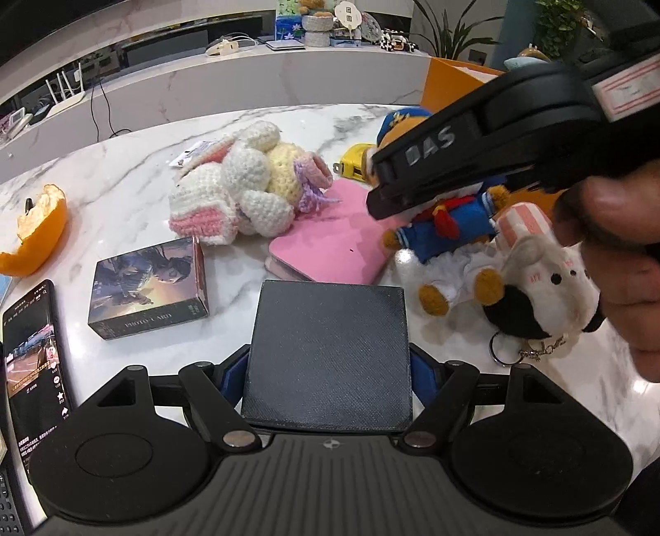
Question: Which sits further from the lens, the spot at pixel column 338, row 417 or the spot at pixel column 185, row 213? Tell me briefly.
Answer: It's the spot at pixel column 185, row 213.

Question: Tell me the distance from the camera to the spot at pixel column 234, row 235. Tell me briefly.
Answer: The depth is 21.0 centimetres.

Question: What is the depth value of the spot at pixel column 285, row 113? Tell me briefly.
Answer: Approximately 40.1 centimetres.

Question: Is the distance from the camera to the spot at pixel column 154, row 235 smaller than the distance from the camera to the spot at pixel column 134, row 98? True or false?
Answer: true

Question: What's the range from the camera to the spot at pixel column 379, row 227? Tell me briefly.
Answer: Maybe 24.0 centimetres.

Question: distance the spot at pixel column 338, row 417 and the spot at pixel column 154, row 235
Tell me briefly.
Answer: Looks like 23.2 centimetres.

